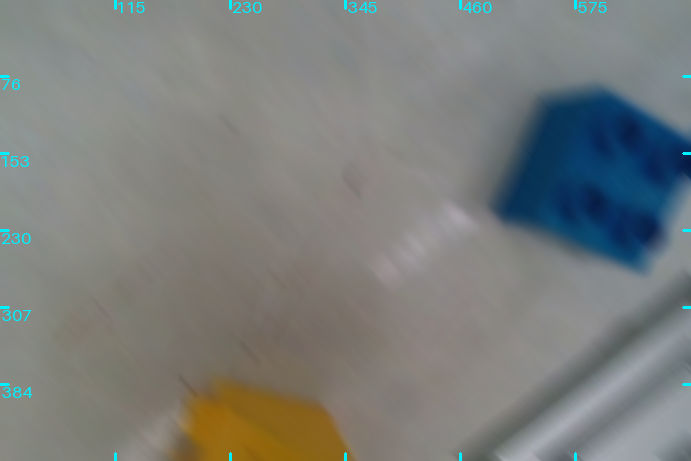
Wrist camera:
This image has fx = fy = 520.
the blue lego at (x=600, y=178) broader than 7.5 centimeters no
